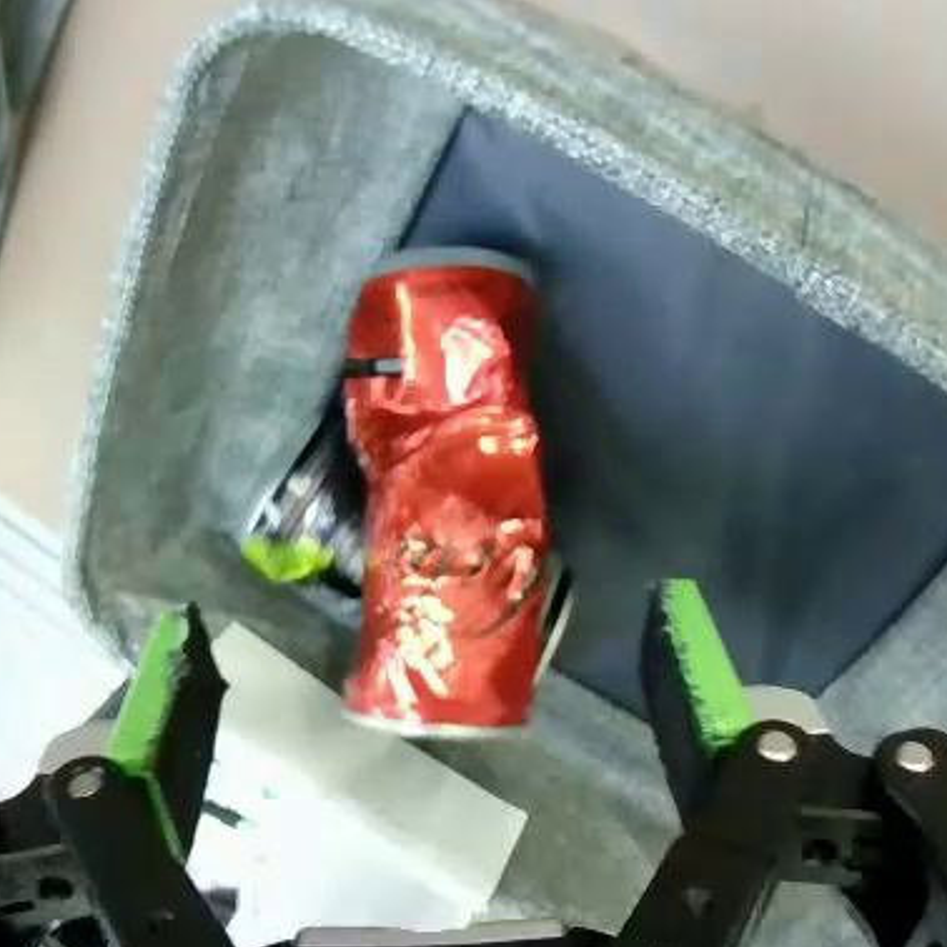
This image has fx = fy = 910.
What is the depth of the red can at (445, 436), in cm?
24.2
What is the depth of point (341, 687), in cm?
31.6
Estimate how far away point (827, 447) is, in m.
0.259
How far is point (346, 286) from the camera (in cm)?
28.2
